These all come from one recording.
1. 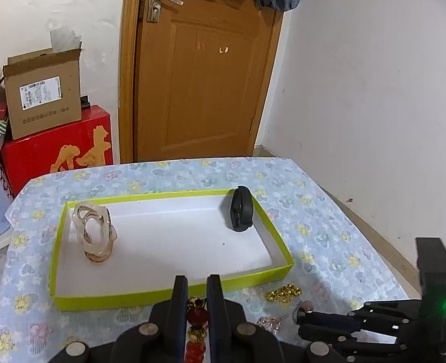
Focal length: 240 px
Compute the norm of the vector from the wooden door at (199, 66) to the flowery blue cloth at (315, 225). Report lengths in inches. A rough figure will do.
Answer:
36 inches
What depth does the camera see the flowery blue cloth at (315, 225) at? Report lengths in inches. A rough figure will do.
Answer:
15 inches
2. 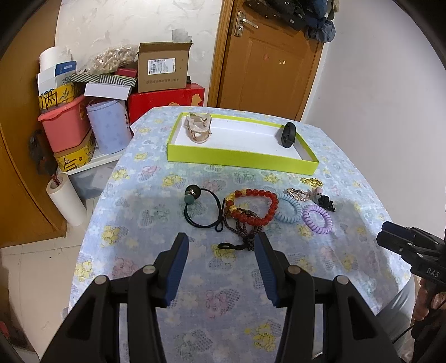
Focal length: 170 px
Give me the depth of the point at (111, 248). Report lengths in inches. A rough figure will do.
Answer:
6 inches
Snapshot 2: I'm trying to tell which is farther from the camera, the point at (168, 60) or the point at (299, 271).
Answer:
the point at (168, 60)
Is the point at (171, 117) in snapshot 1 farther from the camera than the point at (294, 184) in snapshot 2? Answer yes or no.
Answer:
yes
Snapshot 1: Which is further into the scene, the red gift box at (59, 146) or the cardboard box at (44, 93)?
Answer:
the red gift box
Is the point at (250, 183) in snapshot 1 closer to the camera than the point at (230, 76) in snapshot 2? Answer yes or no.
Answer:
yes
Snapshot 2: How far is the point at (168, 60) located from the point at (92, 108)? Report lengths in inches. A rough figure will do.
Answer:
16 inches
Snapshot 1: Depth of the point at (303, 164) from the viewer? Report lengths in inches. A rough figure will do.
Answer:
58 inches
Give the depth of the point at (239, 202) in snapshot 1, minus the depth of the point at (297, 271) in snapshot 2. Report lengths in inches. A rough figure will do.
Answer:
10 inches
